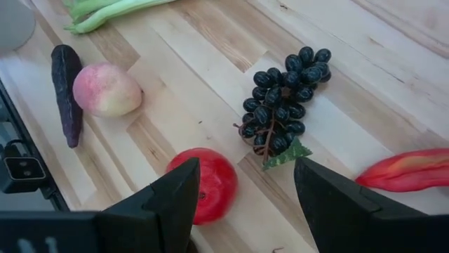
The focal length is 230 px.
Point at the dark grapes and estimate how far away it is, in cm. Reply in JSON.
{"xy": [285, 98], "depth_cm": 25.0}
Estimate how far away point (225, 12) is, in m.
0.329
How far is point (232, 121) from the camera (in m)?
0.294
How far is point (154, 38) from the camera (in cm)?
35.5
